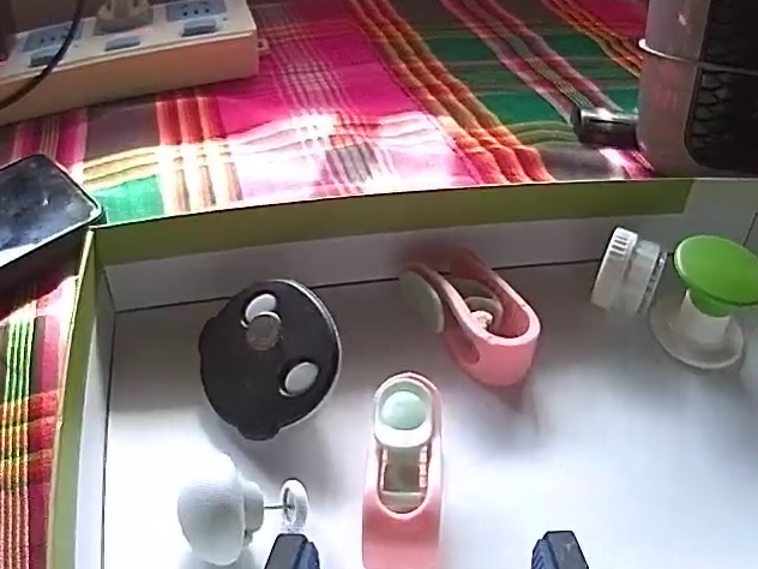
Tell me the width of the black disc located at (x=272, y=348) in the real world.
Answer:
around 4 cm
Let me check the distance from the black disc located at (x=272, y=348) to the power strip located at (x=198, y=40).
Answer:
around 22 cm
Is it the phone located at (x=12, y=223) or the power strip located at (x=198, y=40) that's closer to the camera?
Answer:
the phone
